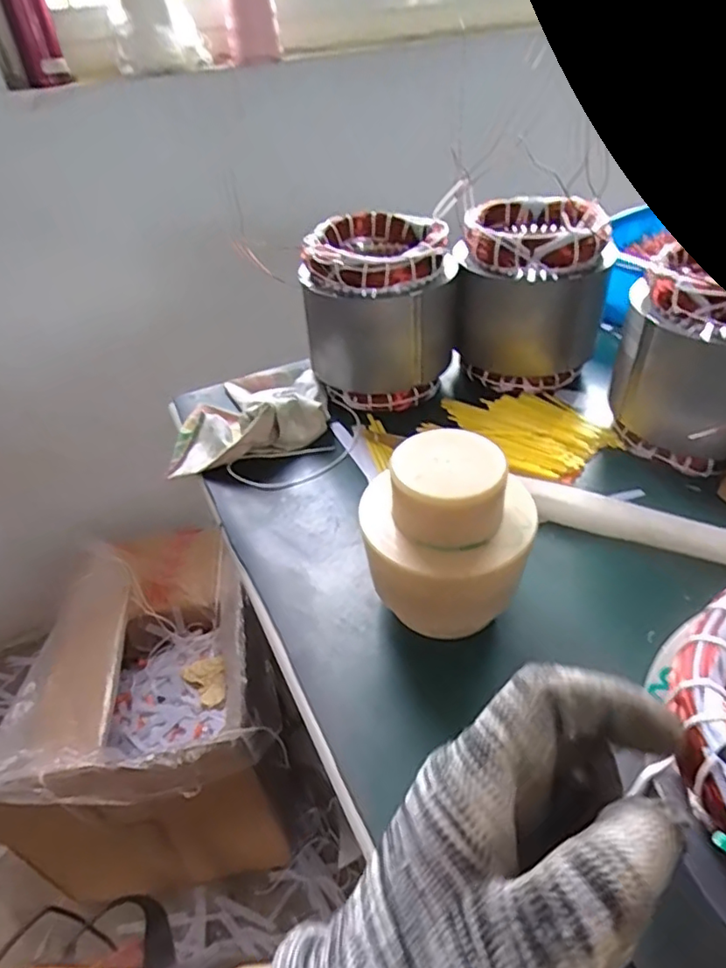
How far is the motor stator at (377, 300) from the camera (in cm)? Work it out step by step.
Edge pixels: (374, 211), (374, 413)
Actual size: about 21.6 cm
Size in the image = 413 - 211 = 202 px
Focal length: about 590 px
Distance = focal length * actual size / size in the image = 590 * 21.6 / 202 = 63.1 cm
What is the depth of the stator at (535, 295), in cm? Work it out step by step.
Edge pixels: (535, 196), (535, 393)
Actual size: about 21.2 cm
Size in the image = 393 - 196 = 197 px
Distance = focal length * actual size / size in the image = 590 * 21.2 / 197 = 63.5 cm
